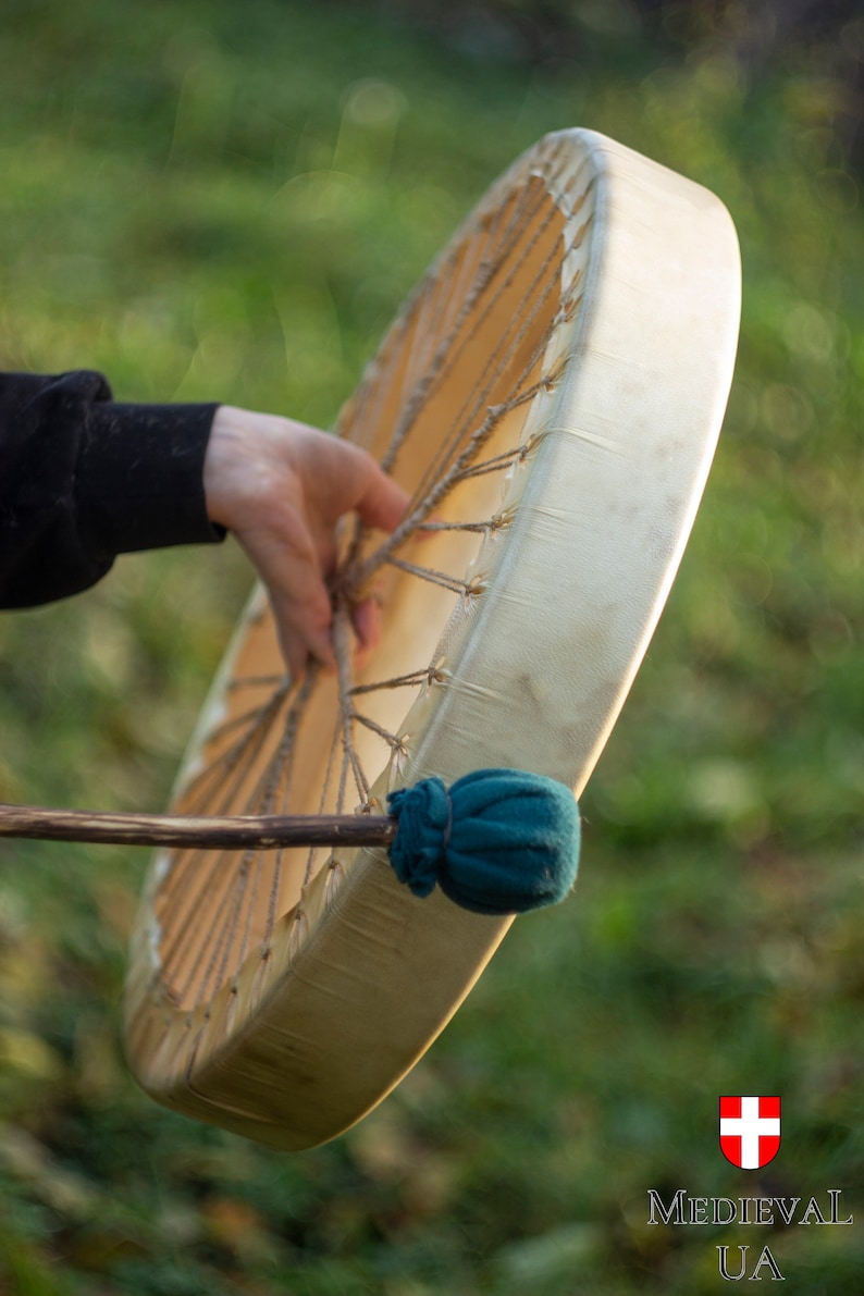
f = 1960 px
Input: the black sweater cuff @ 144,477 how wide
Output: 8.2 centimetres wide.
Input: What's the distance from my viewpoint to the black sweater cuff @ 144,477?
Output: Maybe 107.7 centimetres.
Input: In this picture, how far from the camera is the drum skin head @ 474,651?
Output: It's roughly 85.8 centimetres from the lens.
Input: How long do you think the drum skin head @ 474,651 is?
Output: 49.0 centimetres or so.
